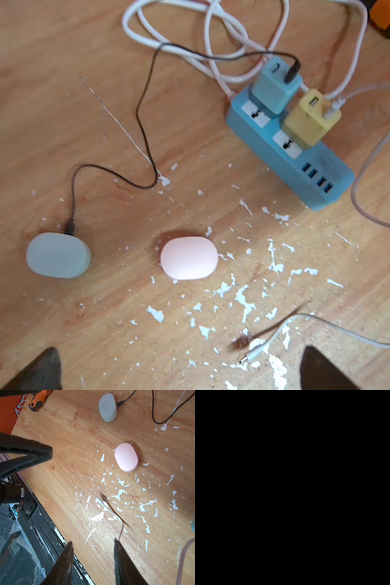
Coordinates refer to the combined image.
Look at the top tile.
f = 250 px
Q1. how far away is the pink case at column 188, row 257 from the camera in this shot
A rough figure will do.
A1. 25 centimeters or so.

